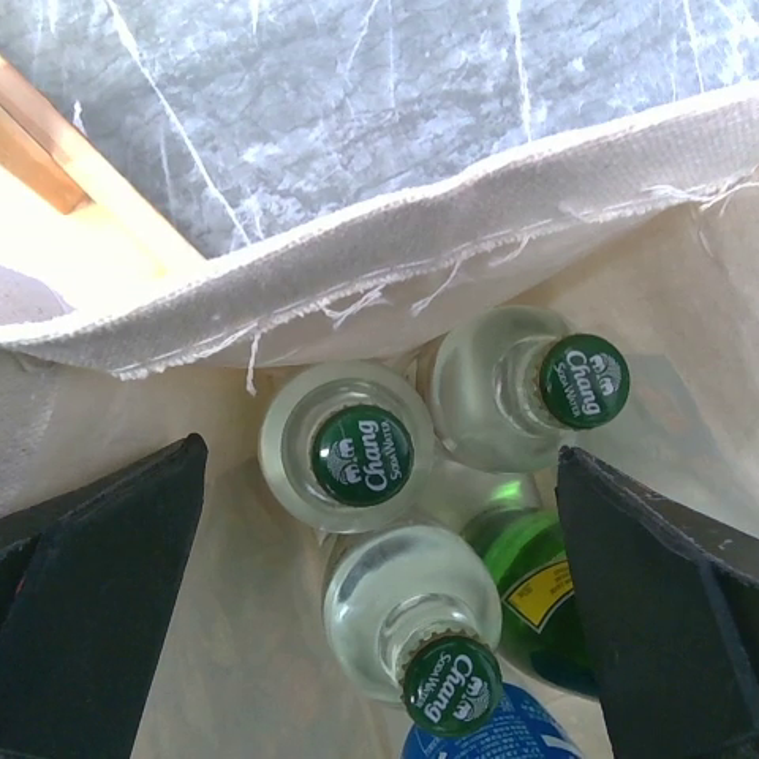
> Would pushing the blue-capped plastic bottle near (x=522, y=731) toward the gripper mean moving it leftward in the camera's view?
yes
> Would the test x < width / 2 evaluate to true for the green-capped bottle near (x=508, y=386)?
no
